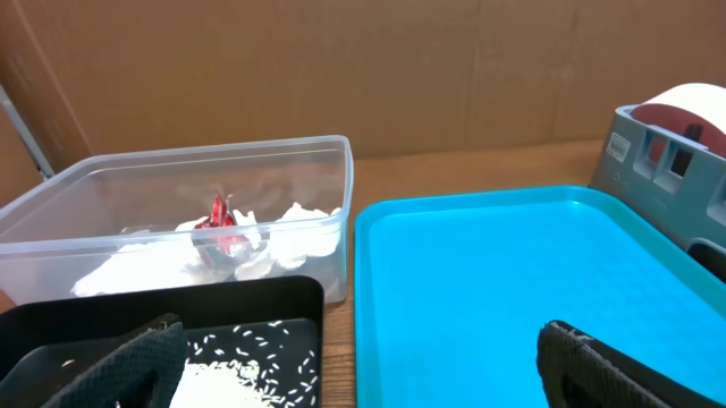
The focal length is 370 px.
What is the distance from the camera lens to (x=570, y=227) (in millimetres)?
406

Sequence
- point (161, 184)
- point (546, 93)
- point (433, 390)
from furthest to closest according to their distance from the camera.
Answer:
1. point (546, 93)
2. point (161, 184)
3. point (433, 390)

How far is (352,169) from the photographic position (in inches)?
13.77

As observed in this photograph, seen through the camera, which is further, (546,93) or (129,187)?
(546,93)

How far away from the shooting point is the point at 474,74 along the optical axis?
0.555 m

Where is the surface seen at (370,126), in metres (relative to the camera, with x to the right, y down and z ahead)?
(0.009, -0.128, 0.599)

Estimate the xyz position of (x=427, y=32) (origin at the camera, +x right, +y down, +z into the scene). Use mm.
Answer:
(89, -247, 524)

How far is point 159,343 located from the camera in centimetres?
8.3

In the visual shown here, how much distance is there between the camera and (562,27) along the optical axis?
523 mm

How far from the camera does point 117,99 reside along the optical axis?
1.936 ft

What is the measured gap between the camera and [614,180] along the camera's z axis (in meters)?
0.435

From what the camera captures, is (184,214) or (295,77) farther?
(295,77)

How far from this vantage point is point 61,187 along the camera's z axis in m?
0.383

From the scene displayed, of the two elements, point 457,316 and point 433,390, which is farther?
point 457,316

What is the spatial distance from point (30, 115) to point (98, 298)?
0.520m

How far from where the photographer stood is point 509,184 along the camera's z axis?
0.510 m

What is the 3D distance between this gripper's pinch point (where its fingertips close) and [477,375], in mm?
207

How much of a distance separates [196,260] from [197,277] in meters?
0.021

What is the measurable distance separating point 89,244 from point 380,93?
42.6cm

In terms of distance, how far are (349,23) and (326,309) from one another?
39.9 cm

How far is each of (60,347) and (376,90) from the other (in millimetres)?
482

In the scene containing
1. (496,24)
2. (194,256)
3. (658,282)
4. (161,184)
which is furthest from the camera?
(496,24)

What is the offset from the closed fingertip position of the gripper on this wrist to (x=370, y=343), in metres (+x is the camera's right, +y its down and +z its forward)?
(0.006, 0.075, 0.194)

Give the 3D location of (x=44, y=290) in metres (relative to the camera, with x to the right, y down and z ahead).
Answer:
(-0.267, 0.071, 0.304)

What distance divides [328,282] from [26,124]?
0.655 meters

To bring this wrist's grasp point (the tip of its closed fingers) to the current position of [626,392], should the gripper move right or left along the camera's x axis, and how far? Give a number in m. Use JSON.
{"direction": "right", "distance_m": 0.048}

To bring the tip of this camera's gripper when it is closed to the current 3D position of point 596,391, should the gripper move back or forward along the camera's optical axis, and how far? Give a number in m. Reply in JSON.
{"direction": "back", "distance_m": 0.022}
